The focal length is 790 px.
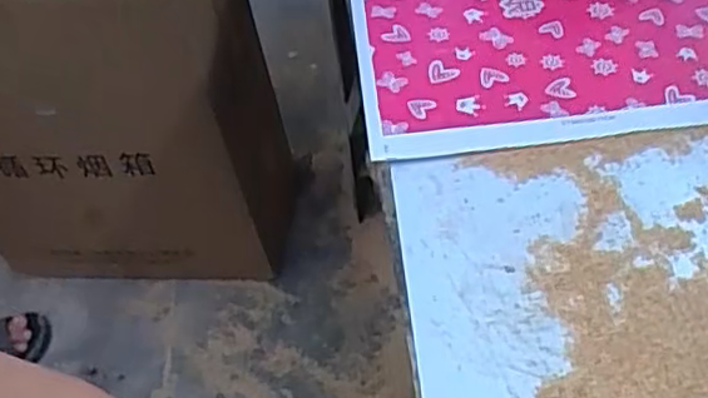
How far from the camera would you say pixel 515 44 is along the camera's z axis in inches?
21.66

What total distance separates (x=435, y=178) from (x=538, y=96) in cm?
9.8

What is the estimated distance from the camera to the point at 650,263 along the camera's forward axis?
42.9cm

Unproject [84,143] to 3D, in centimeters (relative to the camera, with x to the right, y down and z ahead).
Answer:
(-36.3, -7.6, 107.3)

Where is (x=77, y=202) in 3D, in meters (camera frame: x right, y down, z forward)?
(-0.405, 0.003, 1.173)

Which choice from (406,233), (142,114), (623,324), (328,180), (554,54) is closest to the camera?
(623,324)

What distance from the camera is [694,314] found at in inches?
15.91

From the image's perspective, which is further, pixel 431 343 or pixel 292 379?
pixel 292 379

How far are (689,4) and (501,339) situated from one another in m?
0.32

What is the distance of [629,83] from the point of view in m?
0.52

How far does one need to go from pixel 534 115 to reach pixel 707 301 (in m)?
0.16

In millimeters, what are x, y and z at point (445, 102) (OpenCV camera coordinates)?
(61, -65, 522)

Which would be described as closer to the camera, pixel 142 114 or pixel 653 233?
pixel 653 233

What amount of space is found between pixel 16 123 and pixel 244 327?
461 mm

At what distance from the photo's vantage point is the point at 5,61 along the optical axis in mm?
978

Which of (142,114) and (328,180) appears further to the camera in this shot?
(328,180)

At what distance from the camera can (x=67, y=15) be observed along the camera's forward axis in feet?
3.02

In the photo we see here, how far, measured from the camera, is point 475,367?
0.40 metres

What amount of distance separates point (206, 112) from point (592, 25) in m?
0.59

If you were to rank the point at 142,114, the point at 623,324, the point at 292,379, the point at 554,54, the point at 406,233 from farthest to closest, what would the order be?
the point at 292,379
the point at 142,114
the point at 554,54
the point at 406,233
the point at 623,324

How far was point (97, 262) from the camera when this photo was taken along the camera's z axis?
51.04 inches

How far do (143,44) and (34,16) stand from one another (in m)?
0.13

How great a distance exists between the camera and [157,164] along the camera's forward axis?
3.647 ft
